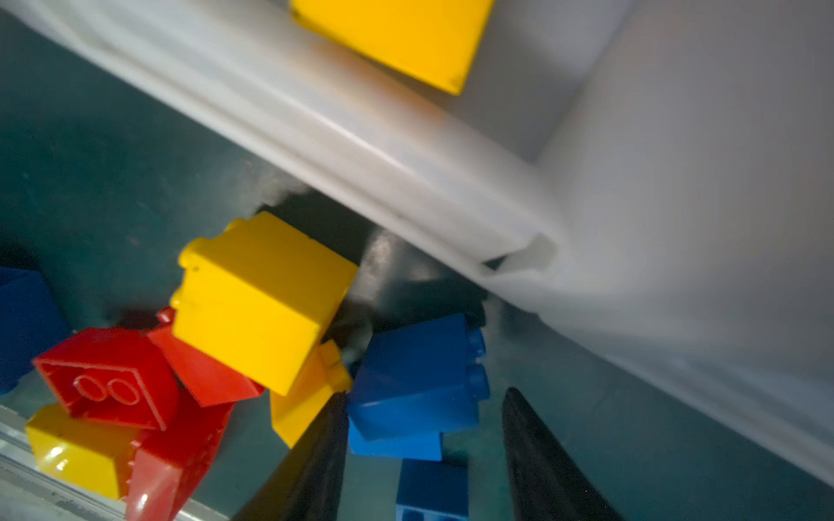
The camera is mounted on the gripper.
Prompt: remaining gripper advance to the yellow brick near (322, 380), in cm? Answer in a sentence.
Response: In the pointing direction, the distance still to close between the jaws and the yellow brick near (322, 380) is 0.8cm.

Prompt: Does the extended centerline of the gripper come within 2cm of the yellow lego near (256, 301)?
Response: No

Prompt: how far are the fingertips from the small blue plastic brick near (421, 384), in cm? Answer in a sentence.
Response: The gap between the jaw tips and the small blue plastic brick near (421, 384) is about 1.4cm.

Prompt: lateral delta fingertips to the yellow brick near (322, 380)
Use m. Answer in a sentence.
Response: The left/right gap between the gripper fingers and the yellow brick near (322, 380) measures 0.031m left.

